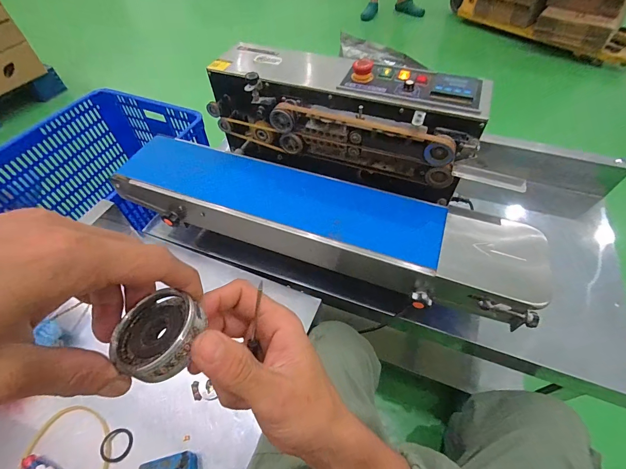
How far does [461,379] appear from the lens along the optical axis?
106.4 cm

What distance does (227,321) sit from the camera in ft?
0.74

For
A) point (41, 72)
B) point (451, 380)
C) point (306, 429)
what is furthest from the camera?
point (41, 72)

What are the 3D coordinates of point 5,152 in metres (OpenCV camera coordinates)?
(-0.810, -0.216, 0.817)

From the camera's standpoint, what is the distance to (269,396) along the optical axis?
6.87 inches

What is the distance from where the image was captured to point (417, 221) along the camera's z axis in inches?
21.57

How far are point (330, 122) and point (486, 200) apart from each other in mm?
464

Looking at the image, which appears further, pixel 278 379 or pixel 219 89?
pixel 219 89

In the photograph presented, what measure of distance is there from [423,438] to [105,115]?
1383 millimetres

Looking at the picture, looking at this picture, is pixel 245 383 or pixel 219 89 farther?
pixel 219 89

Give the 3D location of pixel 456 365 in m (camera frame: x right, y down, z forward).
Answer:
(0.493, 0.451, 1.071)

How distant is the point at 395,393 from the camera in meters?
0.94

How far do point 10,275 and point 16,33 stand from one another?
254.8 cm

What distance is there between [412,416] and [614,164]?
2.656 ft

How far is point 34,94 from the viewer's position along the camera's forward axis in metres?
1.94

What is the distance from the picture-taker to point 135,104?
0.96 metres

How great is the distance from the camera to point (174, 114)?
92.4cm

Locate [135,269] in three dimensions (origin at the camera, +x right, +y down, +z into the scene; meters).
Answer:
(-0.085, 0.017, 0.148)

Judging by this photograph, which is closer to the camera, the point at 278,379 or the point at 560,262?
the point at 278,379

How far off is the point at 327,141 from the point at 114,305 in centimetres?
50.0

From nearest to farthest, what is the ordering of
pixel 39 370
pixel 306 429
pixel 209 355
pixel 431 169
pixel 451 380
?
pixel 39 370 < pixel 209 355 < pixel 306 429 < pixel 431 169 < pixel 451 380

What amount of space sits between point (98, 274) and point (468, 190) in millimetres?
845

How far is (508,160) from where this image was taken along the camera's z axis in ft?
2.56
